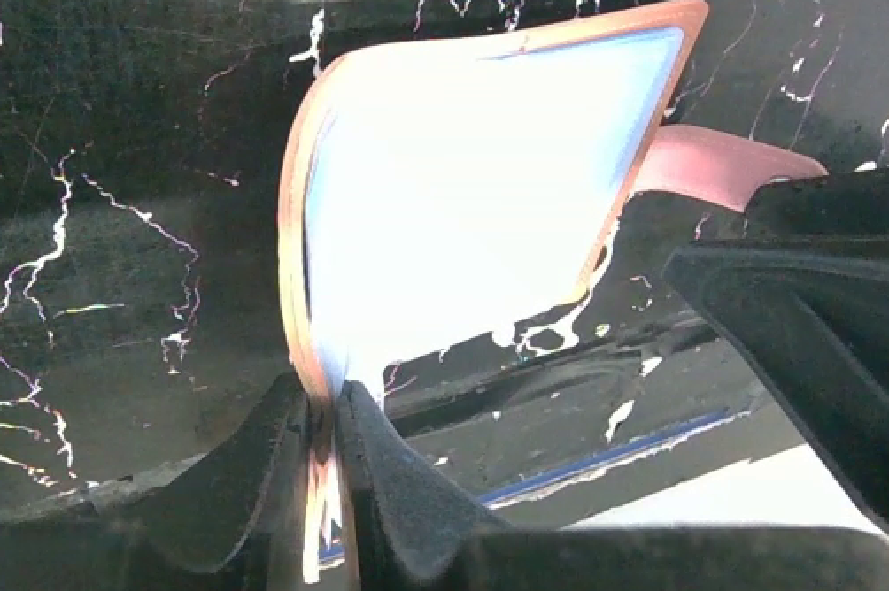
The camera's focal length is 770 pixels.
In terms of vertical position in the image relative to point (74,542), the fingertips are further up.
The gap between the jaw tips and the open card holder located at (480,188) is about 3.0 inches.
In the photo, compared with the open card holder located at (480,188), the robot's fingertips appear lower.
